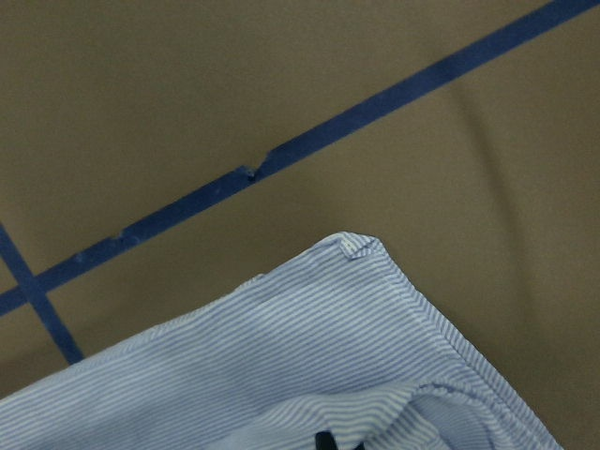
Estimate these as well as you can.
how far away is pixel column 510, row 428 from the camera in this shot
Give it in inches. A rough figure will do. That's 7 inches.
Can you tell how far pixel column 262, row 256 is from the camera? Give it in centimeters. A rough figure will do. 20 centimeters.
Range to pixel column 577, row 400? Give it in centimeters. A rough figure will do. Around 20 centimeters.
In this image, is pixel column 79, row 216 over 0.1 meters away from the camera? yes
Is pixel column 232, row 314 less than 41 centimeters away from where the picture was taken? yes
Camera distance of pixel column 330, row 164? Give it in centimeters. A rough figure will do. It's about 19 centimeters away.
